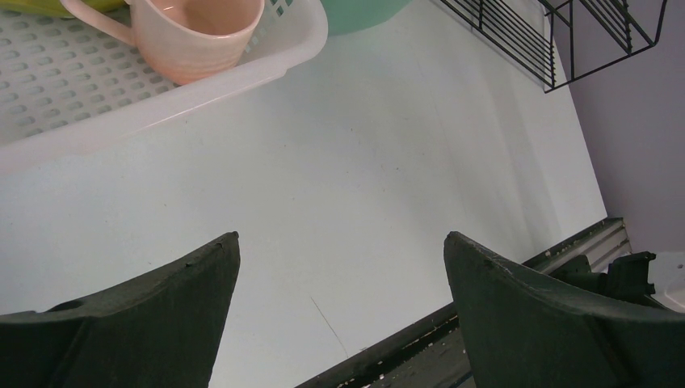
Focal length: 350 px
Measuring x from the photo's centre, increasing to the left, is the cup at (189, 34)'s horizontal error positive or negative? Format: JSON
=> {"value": "positive"}
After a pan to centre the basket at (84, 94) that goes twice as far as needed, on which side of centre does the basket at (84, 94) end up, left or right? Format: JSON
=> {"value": "right"}
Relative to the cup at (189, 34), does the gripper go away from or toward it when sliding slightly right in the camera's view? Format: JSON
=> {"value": "away from"}
